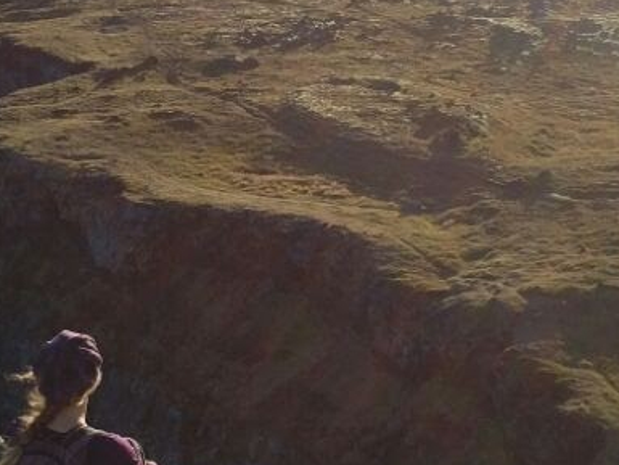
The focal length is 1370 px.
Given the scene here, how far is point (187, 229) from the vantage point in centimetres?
2711

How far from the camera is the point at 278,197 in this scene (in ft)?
92.6

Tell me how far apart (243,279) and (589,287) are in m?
6.49

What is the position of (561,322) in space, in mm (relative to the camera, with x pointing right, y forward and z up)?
(4013, 22597, -1434)

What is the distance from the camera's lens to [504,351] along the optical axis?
22.0 m

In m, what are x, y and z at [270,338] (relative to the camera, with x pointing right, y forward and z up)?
(-0.72, 25.36, -1.95)

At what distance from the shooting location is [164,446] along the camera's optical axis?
25.6 m

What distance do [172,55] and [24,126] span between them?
7464mm

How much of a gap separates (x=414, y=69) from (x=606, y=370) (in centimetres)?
1786

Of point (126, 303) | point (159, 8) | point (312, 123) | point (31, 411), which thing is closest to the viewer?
point (31, 411)

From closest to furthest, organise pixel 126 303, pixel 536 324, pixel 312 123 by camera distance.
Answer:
1. pixel 536 324
2. pixel 126 303
3. pixel 312 123

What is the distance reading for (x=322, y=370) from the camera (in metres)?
24.4

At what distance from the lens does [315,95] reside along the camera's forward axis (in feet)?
113

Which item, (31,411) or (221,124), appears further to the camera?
(221,124)

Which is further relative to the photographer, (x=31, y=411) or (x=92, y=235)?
(x=92, y=235)

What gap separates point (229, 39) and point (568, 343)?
70.4 ft

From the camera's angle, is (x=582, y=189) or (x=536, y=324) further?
(x=582, y=189)

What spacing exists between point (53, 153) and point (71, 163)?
0.82 meters

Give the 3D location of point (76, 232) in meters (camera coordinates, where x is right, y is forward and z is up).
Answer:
(-5.02, 29.21, 0.00)

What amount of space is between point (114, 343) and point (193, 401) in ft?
8.64

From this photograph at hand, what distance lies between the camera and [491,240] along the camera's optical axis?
2600 cm

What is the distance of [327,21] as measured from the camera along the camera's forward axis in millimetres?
43420

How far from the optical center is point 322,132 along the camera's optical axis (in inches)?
1262
